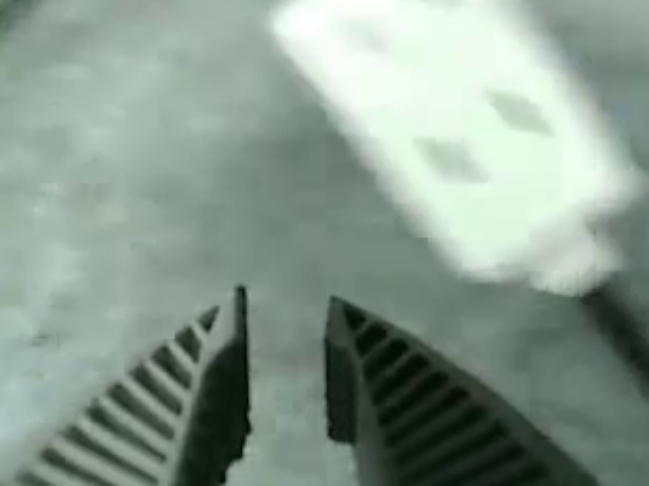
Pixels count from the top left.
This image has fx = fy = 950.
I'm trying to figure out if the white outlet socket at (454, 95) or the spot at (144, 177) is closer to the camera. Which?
The white outlet socket at (454, 95).
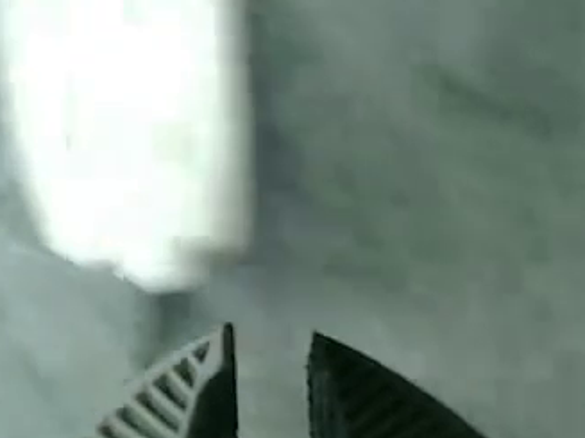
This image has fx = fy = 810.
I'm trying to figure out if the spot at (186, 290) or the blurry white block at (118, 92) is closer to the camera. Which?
The blurry white block at (118, 92).
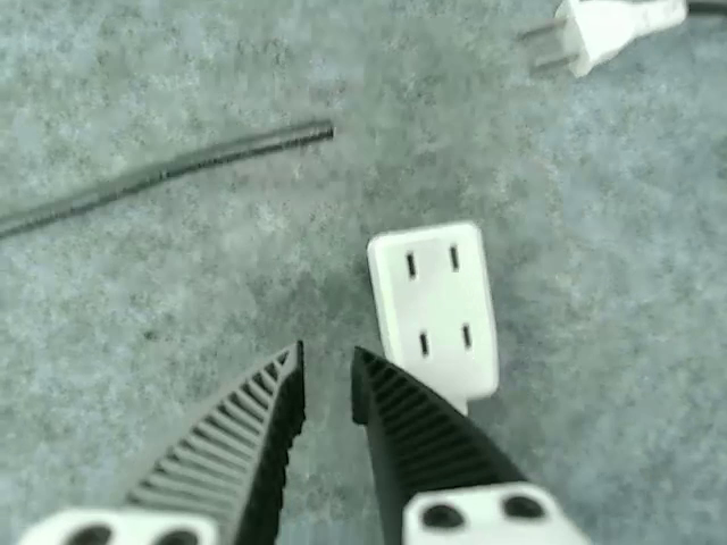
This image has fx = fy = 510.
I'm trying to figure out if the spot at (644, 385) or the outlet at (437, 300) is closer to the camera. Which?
The outlet at (437, 300).
